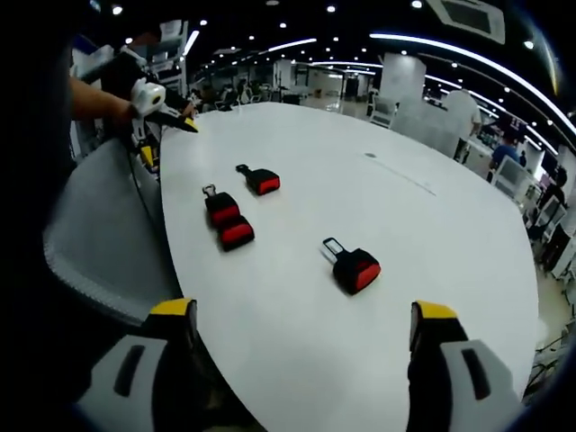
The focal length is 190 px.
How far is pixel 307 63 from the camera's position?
4569mm

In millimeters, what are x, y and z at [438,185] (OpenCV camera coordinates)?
(463, -112, 475)

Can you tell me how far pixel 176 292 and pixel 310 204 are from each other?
0.901ft

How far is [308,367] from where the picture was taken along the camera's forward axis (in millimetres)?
152

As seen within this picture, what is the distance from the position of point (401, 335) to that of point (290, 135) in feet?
2.407

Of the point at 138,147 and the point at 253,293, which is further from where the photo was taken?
the point at 138,147

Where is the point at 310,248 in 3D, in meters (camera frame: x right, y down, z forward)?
(0.025, 0.041, 0.277)

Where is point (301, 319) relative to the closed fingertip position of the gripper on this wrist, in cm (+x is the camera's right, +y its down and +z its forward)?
(0.4, 5.1, 7.0)

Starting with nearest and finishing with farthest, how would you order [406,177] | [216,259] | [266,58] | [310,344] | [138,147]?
[310,344]
[216,259]
[138,147]
[406,177]
[266,58]

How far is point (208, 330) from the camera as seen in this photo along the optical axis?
6.89 inches

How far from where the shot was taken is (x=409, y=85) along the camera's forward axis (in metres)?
3.323

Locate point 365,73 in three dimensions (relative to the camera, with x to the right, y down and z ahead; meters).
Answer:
(2.090, -4.300, 4.030)

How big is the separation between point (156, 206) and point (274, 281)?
0.339 m

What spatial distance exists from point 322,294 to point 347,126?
95.3 centimetres

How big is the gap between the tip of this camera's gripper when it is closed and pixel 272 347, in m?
0.088

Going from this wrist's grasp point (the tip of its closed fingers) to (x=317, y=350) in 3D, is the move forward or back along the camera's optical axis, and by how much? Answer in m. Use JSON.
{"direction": "forward", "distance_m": 0.042}

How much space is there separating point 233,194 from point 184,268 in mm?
189

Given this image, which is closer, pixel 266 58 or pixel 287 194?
pixel 287 194

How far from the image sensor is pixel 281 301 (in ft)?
0.699

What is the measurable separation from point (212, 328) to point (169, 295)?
9.1cm

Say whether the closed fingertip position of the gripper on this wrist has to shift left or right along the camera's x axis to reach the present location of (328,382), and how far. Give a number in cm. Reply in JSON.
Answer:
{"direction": "right", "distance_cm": 3.1}

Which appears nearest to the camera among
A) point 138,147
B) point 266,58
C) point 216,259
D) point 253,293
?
point 253,293

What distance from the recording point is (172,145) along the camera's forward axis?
0.677 meters

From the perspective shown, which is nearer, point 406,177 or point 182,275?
point 182,275

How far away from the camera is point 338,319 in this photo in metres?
0.196

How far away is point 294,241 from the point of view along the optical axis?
287 millimetres

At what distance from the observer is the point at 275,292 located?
0.728 ft
